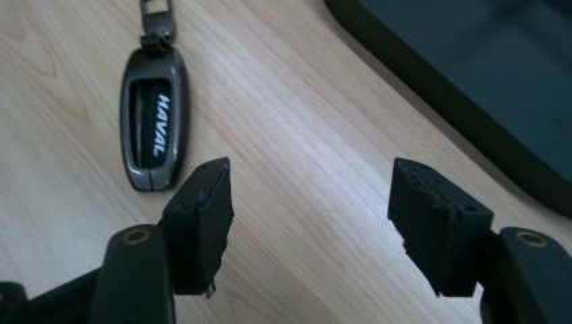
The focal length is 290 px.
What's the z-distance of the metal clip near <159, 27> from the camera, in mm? 191 mm, roughly.
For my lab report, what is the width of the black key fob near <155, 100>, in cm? Approximately 3.8 cm.
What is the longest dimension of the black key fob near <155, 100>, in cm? 8.3 cm or so.
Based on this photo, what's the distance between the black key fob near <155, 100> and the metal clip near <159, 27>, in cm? Best guess: 5.5 cm.
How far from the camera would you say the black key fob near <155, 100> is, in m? Around 0.172 m.
